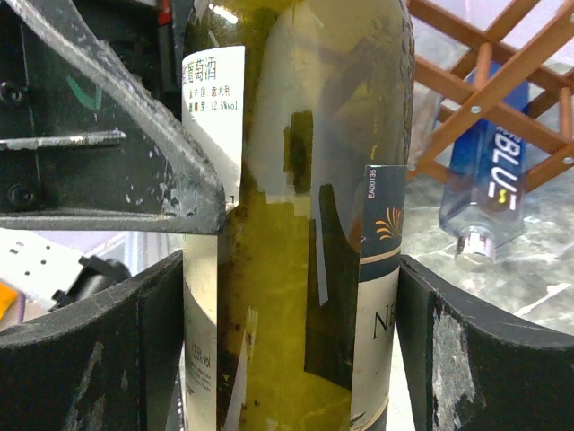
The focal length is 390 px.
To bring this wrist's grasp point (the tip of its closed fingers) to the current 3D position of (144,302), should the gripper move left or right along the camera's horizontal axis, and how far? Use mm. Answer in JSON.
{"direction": "left", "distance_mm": 40}

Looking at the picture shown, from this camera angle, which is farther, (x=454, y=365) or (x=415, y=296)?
(x=415, y=296)

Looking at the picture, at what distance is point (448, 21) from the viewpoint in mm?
407

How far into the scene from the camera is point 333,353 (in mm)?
105

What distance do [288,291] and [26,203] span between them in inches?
3.31

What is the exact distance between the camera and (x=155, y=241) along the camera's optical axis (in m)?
0.729

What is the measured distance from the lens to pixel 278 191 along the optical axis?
0.325 ft

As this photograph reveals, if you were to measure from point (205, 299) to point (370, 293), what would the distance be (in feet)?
0.152

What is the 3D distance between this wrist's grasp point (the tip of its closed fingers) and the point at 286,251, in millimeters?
50

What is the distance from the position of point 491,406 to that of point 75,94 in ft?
0.400

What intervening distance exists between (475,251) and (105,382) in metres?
0.325

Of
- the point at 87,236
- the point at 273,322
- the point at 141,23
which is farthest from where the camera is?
the point at 87,236

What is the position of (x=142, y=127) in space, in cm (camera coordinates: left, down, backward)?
(3.6, -2.2, -9.9)

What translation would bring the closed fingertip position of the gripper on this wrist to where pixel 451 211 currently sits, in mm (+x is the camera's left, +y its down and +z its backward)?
(-159, -22, -226)

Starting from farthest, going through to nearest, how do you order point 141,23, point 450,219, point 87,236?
point 87,236 → point 450,219 → point 141,23

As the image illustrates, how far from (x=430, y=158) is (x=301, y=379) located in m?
0.365

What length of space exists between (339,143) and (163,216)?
0.048m

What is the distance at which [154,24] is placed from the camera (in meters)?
0.174

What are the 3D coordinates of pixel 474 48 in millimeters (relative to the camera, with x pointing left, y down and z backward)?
(-209, -185, -417)

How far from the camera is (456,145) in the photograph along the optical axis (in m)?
0.434

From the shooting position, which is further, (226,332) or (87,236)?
(87,236)

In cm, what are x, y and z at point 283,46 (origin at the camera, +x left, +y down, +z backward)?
(0.1, -4.1, -9.4)

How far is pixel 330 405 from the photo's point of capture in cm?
10.6

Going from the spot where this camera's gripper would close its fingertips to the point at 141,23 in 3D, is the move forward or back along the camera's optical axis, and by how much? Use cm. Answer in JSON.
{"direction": "forward", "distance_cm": 2.4}

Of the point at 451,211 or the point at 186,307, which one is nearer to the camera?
the point at 186,307

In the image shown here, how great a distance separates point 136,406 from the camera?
9.8 cm

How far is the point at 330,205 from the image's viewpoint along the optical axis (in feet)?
0.329
